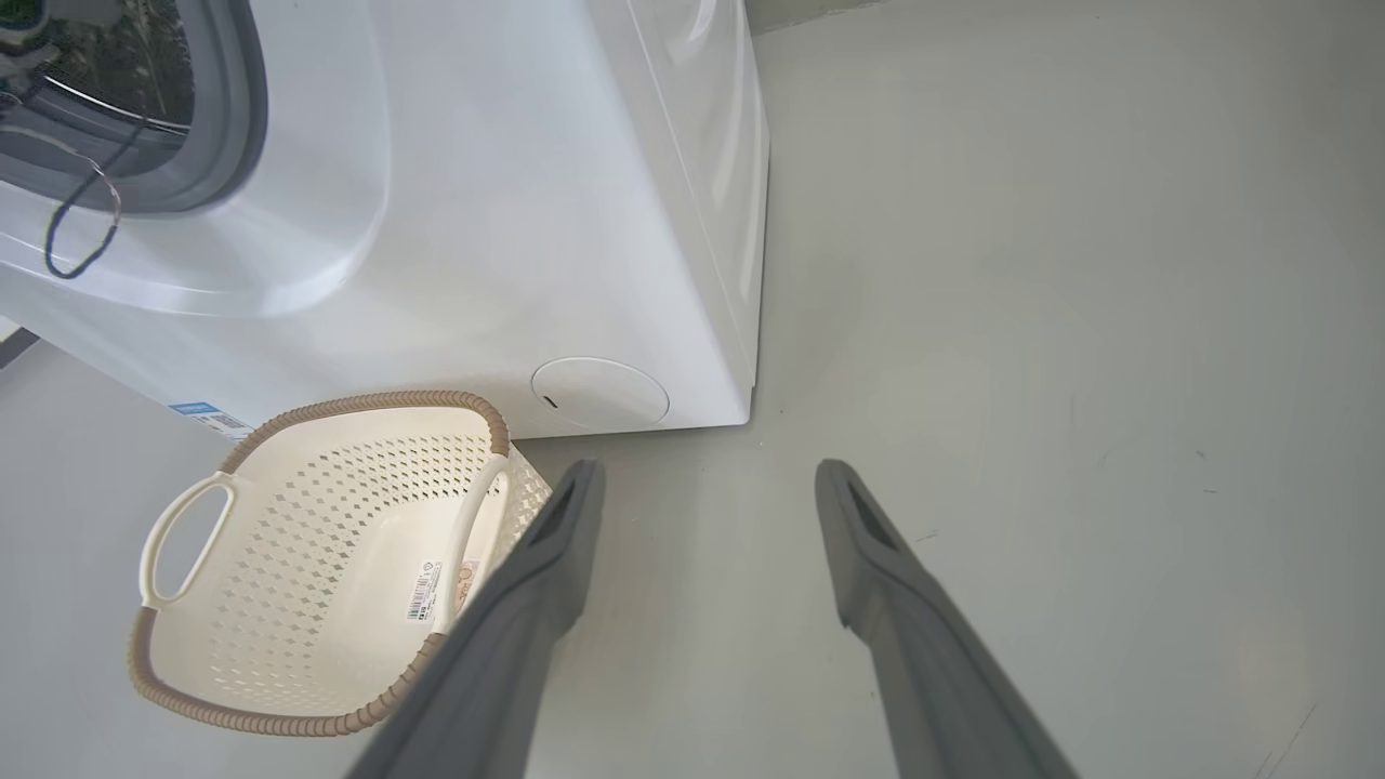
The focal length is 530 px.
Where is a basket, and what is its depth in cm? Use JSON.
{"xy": [326, 541], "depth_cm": 47.7}
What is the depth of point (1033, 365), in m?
0.400
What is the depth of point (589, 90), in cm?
21.2
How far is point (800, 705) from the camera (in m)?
0.329
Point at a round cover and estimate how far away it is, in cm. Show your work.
Position in the image: (597, 392)
Edge pixels: (535, 394), (667, 394)
Size in pixels = 667 - 535 = 132 px
Physical size ≈ 10.8 cm
Distance from the camera = focal length × physical size / size in pixels = 530 × 10.8 / 132 = 43.4 cm
